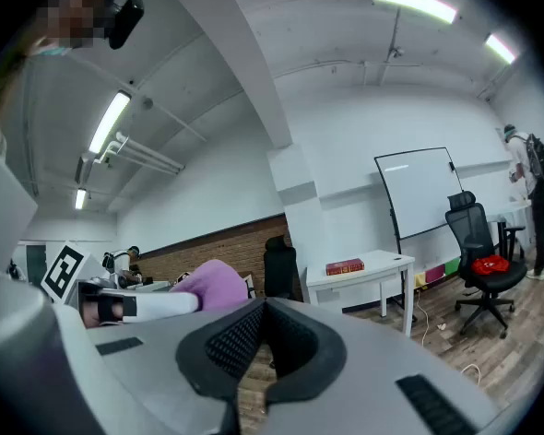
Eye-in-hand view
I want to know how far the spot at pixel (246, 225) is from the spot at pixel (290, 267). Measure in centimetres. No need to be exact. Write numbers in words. ninety-two centimetres
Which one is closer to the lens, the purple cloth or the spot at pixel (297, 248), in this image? the purple cloth
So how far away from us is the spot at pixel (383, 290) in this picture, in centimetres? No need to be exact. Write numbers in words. one hundred twelve centimetres
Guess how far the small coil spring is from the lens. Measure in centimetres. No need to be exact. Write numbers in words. not in the image
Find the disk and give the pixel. no disk visible
